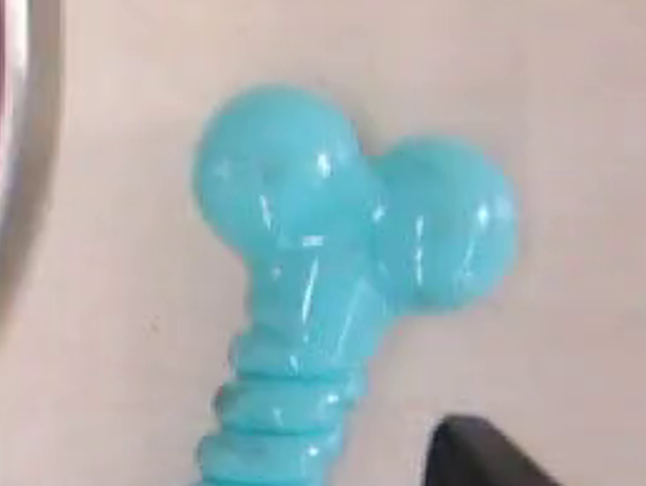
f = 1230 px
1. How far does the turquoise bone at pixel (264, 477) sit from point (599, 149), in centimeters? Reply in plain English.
The direct distance between point (599, 149) and the turquoise bone at pixel (264, 477) works out to 9.3cm.
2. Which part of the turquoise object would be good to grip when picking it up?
The narrower ridged shaft
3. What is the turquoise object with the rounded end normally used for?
It looks like a dog toy, normally used for a pet to chew and play with.
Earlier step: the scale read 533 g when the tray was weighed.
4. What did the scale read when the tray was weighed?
533 g
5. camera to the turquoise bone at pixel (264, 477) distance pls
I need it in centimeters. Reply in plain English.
From where the picture was taken, the turquoise bone at pixel (264, 477) is about 22.9cm away.
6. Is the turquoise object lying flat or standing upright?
Lying flat
